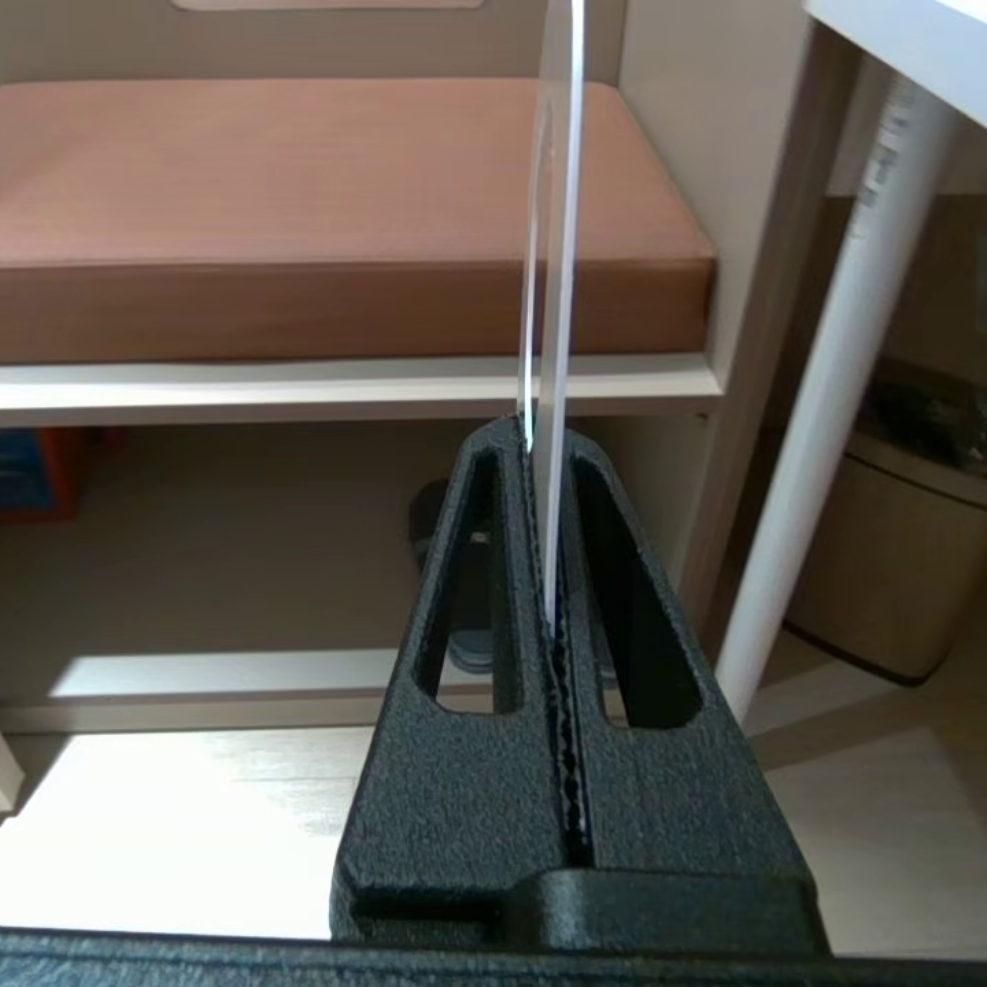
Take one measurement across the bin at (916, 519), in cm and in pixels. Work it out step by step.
Physical size ≈ 33.9 cm
Endpoints: (861, 666), (967, 384)
Size in pixels = √((967 - 861)² + (666 - 384)²) = 301 px
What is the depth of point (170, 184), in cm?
75.4
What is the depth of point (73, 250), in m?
0.665
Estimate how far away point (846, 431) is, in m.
0.608
